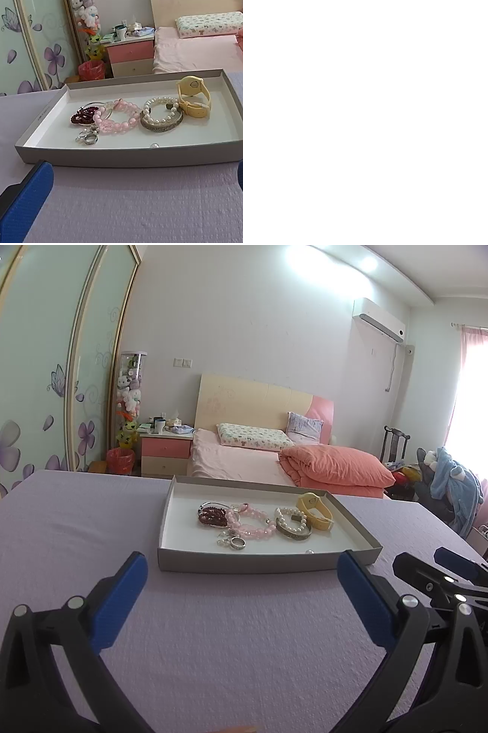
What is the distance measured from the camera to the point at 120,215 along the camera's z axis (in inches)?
8.77

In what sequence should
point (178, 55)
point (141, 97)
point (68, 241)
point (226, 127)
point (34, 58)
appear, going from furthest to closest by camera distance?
1. point (34, 58)
2. point (178, 55)
3. point (141, 97)
4. point (226, 127)
5. point (68, 241)

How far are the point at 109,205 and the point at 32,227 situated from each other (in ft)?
0.319

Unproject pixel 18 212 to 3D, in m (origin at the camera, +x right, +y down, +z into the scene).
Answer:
(-0.043, 0.038, 0.079)

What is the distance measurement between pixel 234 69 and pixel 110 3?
154.3 cm

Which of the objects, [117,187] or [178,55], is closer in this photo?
[117,187]

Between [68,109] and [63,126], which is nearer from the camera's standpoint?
[63,126]

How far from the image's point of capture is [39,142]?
36.3 centimetres

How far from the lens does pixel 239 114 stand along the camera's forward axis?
27.6cm

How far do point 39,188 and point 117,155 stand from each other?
0.546 feet

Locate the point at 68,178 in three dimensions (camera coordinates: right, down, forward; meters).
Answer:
(-0.071, 0.077, 0.284)

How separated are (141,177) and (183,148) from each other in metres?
0.063

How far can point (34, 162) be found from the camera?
315mm

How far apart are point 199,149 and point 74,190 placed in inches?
6.18

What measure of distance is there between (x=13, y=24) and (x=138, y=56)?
3.751ft

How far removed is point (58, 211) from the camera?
240 millimetres

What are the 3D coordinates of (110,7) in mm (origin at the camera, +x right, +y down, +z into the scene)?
(-134, -1167, 2079)

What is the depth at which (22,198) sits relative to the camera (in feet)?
0.273

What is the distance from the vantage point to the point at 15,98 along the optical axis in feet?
1.846

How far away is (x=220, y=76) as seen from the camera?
379 mm

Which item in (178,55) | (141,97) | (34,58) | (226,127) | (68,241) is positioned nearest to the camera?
(68,241)

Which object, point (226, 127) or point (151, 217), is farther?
point (226, 127)

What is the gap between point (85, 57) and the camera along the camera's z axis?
235.2 centimetres
